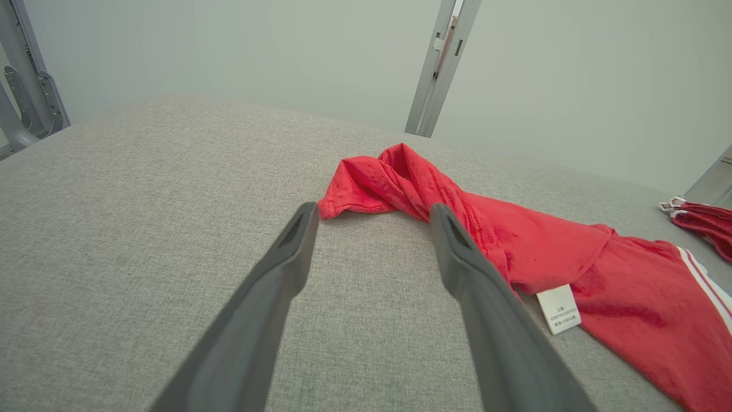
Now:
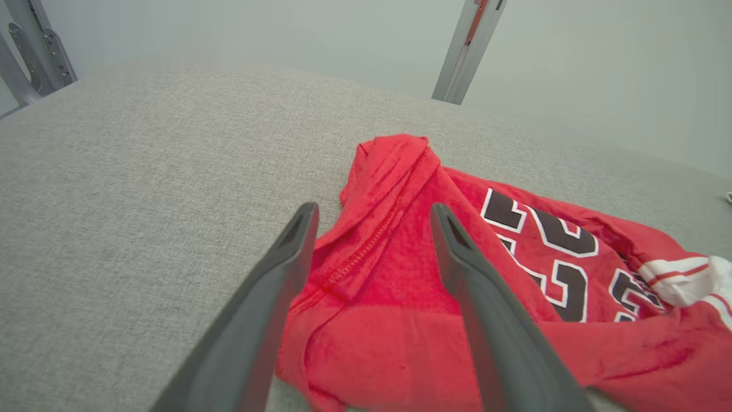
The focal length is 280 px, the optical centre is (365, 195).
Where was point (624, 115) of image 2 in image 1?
[575, 141]
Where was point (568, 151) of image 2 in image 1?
[515, 173]
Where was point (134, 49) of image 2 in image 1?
[126, 91]
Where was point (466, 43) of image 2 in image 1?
[432, 85]
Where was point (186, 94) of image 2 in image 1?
[183, 131]
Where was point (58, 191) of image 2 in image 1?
[75, 212]
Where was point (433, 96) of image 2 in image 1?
[406, 130]
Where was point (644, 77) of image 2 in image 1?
[589, 108]
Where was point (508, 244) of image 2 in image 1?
hidden
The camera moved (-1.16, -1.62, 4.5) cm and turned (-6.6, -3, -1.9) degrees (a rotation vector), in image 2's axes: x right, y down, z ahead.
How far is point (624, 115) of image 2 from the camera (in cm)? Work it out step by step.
In image 1: (575, 141)
Lens distortion: too large to triangulate
Depth by eye: about 70.3 cm
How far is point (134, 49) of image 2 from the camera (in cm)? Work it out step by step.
In image 1: (126, 91)
Lens distortion: too large to triangulate
Depth by eye: about 68.7 cm
